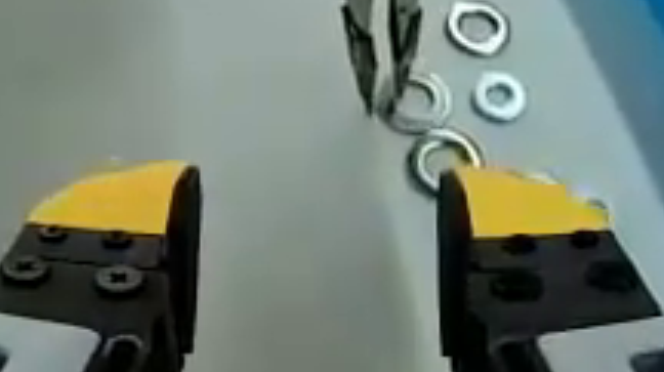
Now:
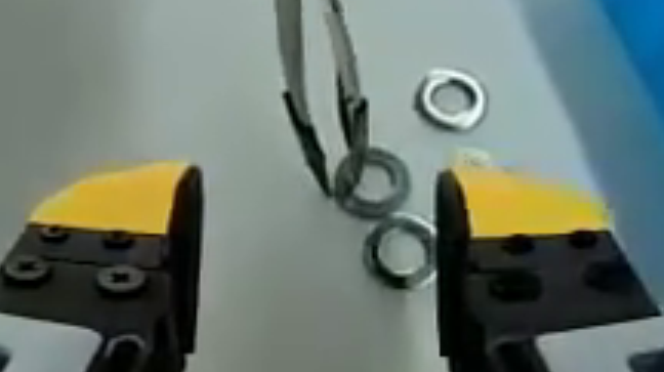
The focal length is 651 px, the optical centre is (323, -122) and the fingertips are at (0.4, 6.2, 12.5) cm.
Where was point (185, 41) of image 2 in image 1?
out of view
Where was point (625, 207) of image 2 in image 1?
[642, 125]
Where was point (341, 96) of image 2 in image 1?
[392, 10]
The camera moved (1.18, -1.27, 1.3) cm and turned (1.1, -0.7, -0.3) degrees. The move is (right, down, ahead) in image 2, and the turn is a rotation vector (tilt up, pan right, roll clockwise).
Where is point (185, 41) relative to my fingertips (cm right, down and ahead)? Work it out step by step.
In image 1: out of view, so can't triangulate
Depth ≈ 17.9 cm
Right of the camera ≈ -3.9 cm
Down from the camera ≈ 4.7 cm
From the fingertips = (right, down, depth) − fingertips = (-3.9, 4.7, 17.9) − (0.4, 6.2, 12.5) = (-4.3, -1.5, 5.4) cm
Between the fingers? no
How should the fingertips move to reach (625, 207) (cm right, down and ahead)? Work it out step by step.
In image 1: (642, 125)
Lens distortion: too large to triangulate
Depth ≈ 13.9 cm
Right of the camera ≈ 7.8 cm
Down from the camera ≈ 8.5 cm
From the fingertips = (right, down, depth) − fingertips = (7.8, 8.5, 13.9) − (0.4, 6.2, 12.5) = (7.4, 2.3, 1.4) cm
Between the fingers? no
